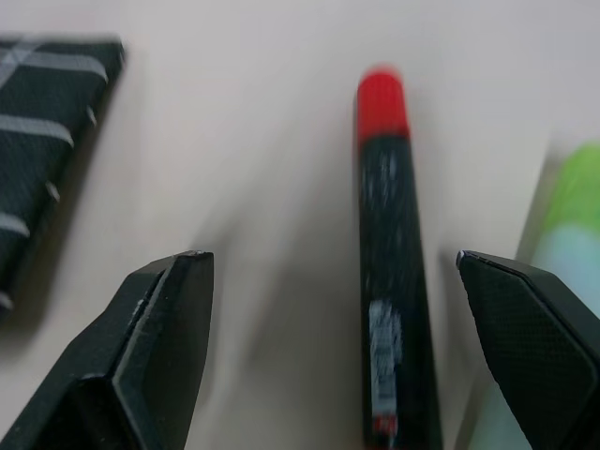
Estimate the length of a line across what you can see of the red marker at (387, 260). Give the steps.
Real span ≈ 1.6 cm
Edge pixels: (360, 263), (422, 258)
Span in pixels = √((422 − 360)² + (263 − 258)²) = 62 px
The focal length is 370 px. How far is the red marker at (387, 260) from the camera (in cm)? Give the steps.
Depth = focal length × real span ÷ span in pixels = 370 × 1.6 ÷ 62 = 9.5 cm
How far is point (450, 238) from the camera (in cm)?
11.3
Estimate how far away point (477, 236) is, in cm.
11.3
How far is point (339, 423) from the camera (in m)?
0.091
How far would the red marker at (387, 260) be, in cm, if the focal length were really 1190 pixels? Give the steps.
Depth = focal length × real span ÷ span in pixels = 1190 × 1.6 ÷ 62 = 30.7 cm
